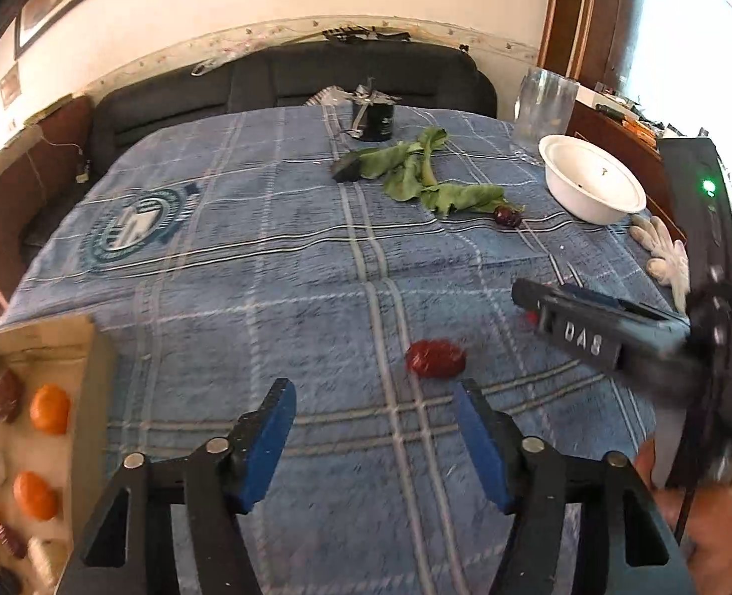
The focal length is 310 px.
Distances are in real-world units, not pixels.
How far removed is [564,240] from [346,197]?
8.38 inches

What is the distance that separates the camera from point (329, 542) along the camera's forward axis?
10.4 centimetres

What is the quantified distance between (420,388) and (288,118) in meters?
0.466

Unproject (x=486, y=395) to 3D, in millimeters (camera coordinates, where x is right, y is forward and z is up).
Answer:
(67, 155, -54)

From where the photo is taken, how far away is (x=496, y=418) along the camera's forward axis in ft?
0.275

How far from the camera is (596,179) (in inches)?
11.84

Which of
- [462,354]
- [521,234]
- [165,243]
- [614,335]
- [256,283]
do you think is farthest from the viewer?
[521,234]

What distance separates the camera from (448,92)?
0.973 meters

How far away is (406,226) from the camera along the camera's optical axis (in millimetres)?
245

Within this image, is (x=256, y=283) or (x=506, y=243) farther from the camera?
(x=506, y=243)

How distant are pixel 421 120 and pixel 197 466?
0.507 m

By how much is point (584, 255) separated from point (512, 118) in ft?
4.594

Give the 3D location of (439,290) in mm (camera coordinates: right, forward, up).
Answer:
(48, 195, 5)

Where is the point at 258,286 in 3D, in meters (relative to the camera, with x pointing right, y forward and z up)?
(-0.068, 0.184, 0.007)

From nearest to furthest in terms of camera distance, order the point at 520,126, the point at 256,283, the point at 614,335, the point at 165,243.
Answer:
1. the point at 614,335
2. the point at 256,283
3. the point at 165,243
4. the point at 520,126

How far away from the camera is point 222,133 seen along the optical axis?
1.301ft

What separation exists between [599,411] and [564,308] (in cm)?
10.3

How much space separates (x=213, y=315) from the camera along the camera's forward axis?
0.168m

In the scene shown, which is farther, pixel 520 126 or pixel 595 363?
pixel 520 126

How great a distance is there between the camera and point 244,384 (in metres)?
0.154

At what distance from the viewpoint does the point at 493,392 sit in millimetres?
156

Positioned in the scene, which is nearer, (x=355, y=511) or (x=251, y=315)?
(x=355, y=511)

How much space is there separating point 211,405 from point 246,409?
0.021 metres
